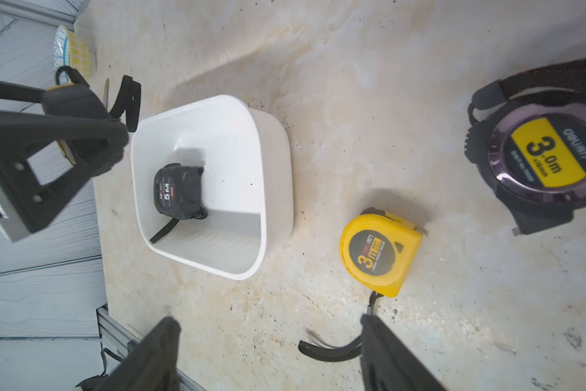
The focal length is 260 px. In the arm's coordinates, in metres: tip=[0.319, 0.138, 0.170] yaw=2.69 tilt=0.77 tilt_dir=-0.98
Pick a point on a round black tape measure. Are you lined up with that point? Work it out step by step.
Round black tape measure: pixel (549, 154)
Where the gripper would land if it went straight down: (387, 229)
Error right in the picture ≈ 0.081 m
Error up in the picture ≈ 0.056 m
Picture right, in the arm's axes = (cos(yaw), sin(yaw)) = (cos(2.69), sin(2.69)) = (-0.900, 0.436)
Picture up, in the arm's axes = (-sin(yaw), cos(yaw)) = (-0.436, -0.900)
Move = error right · picture right + error up · picture up = 0.081 · (-0.900, 0.436) + 0.056 · (-0.436, -0.900) = (-0.097, -0.015) m
Target = tip + move = (0.319, 0.138) + (-0.097, -0.015) = (0.222, 0.123) m
Distance to move = √((-0.097)² + (-0.015)²) = 0.098 m
Lined up (within 0.02 m)? 0.098 ≥ 0.02, so no
